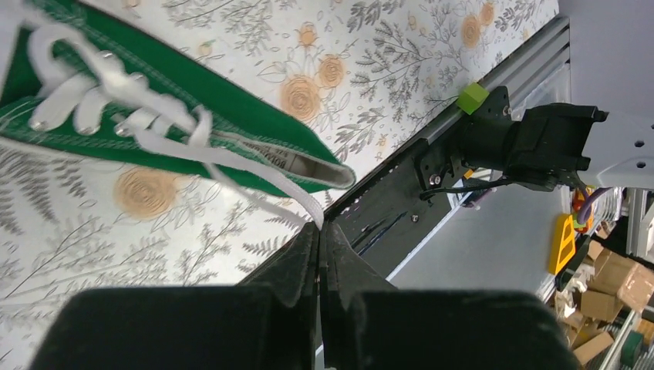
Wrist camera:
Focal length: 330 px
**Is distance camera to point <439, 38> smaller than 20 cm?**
no

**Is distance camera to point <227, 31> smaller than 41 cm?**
yes

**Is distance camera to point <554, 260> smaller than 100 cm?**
yes

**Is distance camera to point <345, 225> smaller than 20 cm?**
no

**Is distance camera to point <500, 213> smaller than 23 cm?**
no

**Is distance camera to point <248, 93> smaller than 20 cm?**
no

